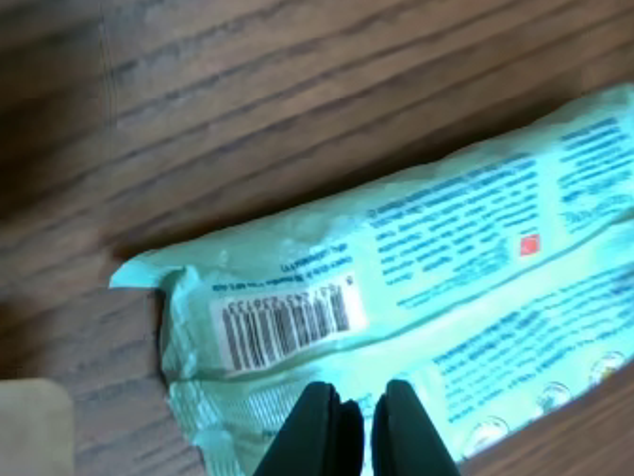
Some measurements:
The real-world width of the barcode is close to 1.2 centimetres.
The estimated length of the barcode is 2.8 centimetres.
